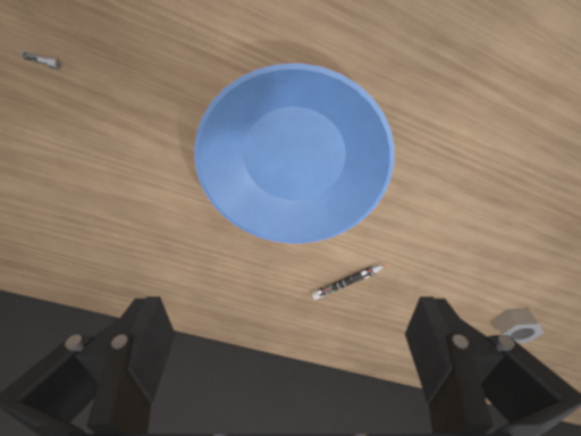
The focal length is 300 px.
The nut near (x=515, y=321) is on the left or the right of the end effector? right
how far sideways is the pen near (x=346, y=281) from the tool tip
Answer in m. right by 0.059
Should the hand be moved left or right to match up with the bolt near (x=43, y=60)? left
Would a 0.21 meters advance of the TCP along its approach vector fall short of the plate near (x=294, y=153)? nope
